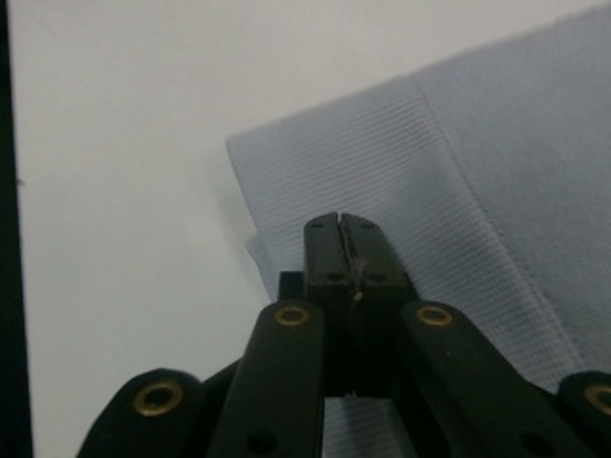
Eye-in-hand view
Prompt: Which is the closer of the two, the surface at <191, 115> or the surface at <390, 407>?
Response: the surface at <390, 407>

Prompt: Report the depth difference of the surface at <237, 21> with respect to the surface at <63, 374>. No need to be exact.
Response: The gap is 0.05 meters.

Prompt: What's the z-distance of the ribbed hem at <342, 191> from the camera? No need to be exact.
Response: Its depth is about 0.12 meters.

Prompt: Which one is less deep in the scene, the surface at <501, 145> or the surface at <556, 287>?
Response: Should be the surface at <556, 287>.

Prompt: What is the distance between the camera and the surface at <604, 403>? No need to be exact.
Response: 0.06 meters from the camera.

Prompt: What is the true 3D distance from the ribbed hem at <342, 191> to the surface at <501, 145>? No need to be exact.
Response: I'd say 0.05 meters.

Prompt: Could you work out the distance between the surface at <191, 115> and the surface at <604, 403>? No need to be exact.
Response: Just about 0.14 meters.

